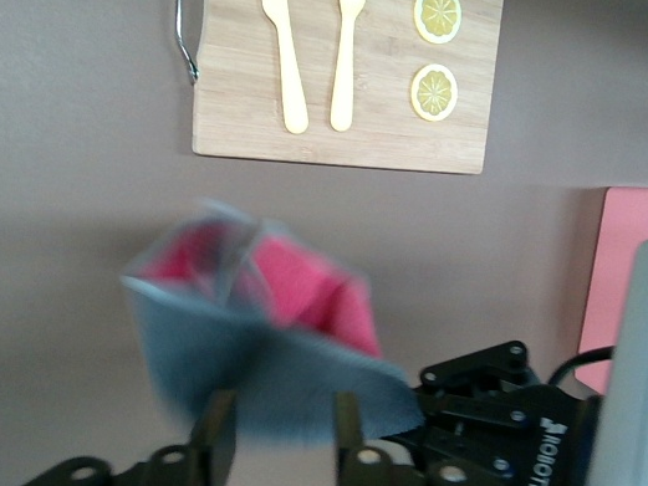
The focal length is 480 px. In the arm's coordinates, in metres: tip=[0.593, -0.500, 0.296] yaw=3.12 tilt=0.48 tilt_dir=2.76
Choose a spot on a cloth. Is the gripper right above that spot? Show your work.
Cloth: pixel (255, 331)
Going straight down, the gripper lands at: (272, 401)
Gap right in the picture ~ -0.003 m
Gap up in the picture ~ 0.025 m
Picture right, in the arm's axes = (cos(yaw), sin(yaw)) = (cos(3.12), sin(3.12)) = (-1.000, 0.022)
Picture up, in the arm's axes = (-sin(yaw), cos(yaw)) = (-0.022, -1.000)
Move = gap right * picture right + gap up * picture up = -0.003 * (-1.000, 0.022) + 0.025 * (-0.022, -1.000) = (0.002, -0.025) m
Goal = tip + move = (0.593, -0.500) + (0.002, -0.025) = (0.595, -0.525) m
Length of the move = sqrt(0.002**2 + (-0.025)**2) = 0.025 m
Lined up (within 0.02 m)? 0.025 >= 0.02, so no
